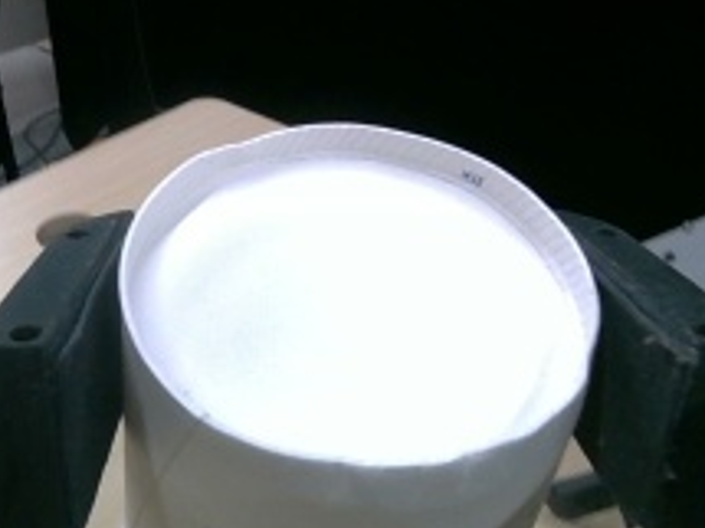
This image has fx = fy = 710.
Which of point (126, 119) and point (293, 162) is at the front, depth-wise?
point (293, 162)
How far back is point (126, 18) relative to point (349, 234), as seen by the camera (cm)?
131.8
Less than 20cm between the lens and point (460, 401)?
yep
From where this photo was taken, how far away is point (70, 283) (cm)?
7.8
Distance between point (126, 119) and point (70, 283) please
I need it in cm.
159.3
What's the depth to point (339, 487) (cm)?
6.8
